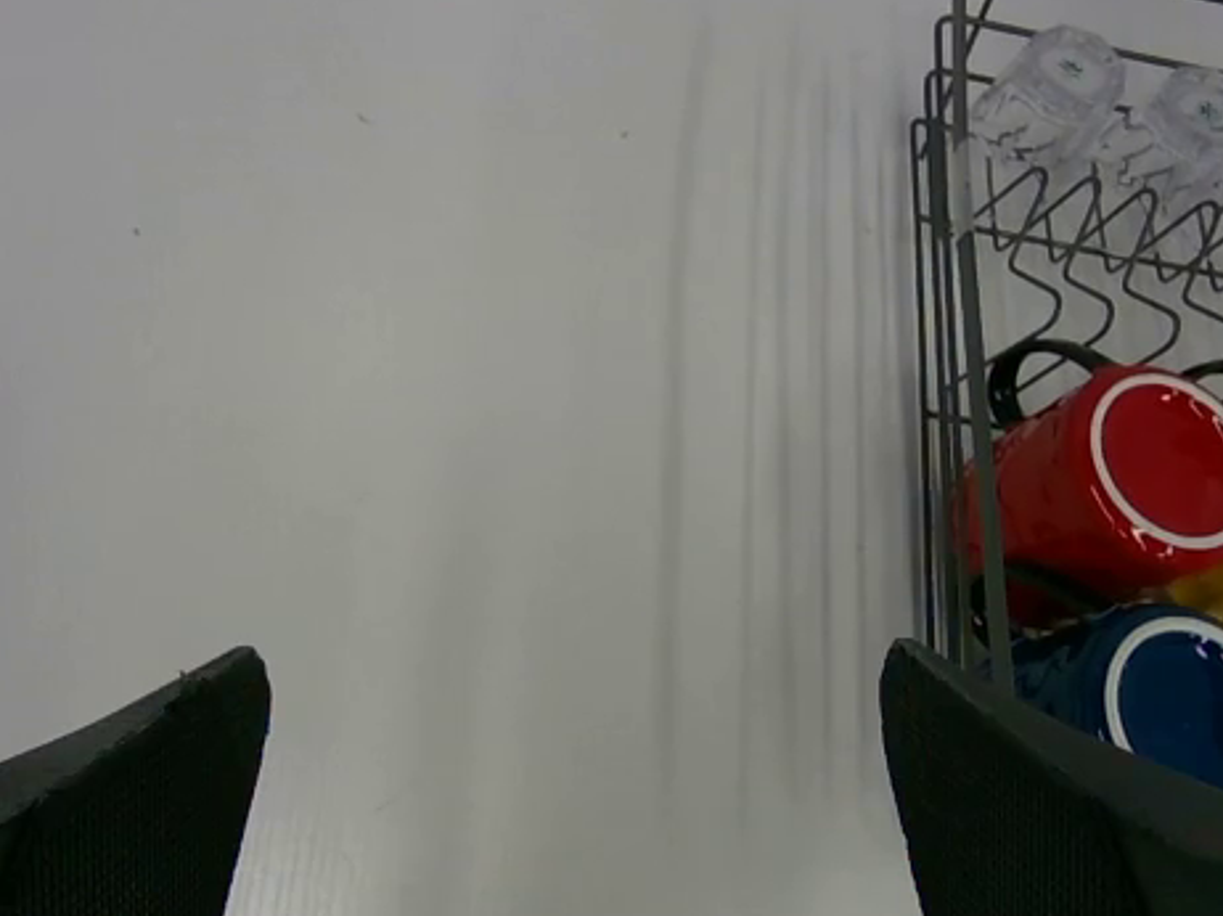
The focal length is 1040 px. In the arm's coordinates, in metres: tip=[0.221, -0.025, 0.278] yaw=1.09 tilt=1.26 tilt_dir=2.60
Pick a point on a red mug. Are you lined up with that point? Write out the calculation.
Red mug: pixel (1118, 475)
Spot straight below the gripper: (456, 840)
Offset right in the image ≈ 0.225 m
Offset up in the image ≈ 0.117 m
Image right, in the arm's axes = (cos(yaw), sin(yaw)) = (cos(1.09), sin(1.09)) = (0.462, 0.887)
Image up, in the arm's axes = (-sin(yaw), cos(yaw)) = (-0.887, 0.462)
Move = offset right × image right + offset up × image up = 0.225 × (0.462, 0.887) + 0.117 × (-0.887, 0.462) = (0.000, 0.254) m
New position = tip + move = (0.221, -0.025) + (0.000, 0.254) = (0.221, 0.229) m
Distance to move = √(0.000² + 0.254²) = 0.254 m
Lined up (within 0.02 m)? 0.254 ≥ 0.02, so no
